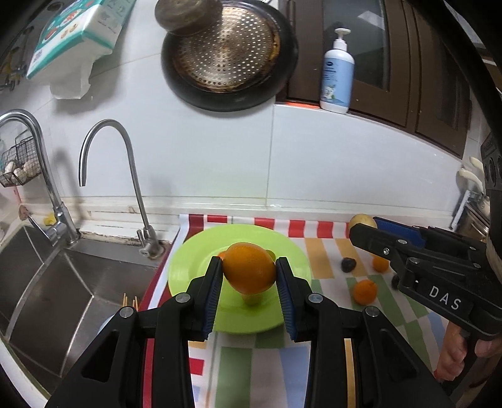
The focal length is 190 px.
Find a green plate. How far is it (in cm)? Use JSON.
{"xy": [237, 318], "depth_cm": 21.8}
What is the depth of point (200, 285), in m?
0.091
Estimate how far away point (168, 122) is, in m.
0.303
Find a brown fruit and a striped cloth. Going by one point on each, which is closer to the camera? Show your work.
Brown fruit: at (248, 265), depth ≈ 11.0 cm
Striped cloth: at (260, 370), depth ≈ 16.7 cm
Compare the depths: 11.0 < 16.7
Answer: brown fruit
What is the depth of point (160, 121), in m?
0.301
